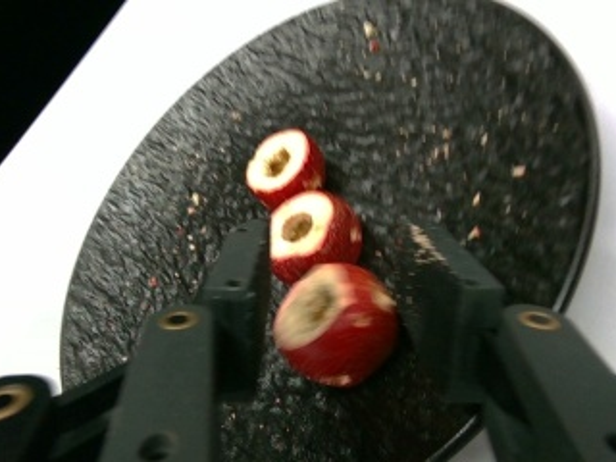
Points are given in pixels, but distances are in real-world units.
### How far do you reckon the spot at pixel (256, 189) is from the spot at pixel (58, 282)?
around 175 mm

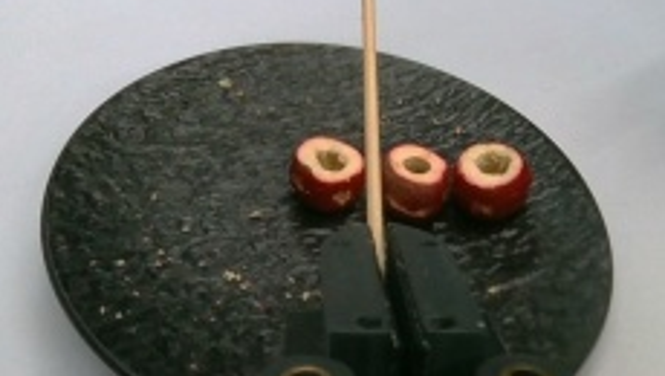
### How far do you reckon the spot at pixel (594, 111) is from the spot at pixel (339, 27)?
around 149 mm

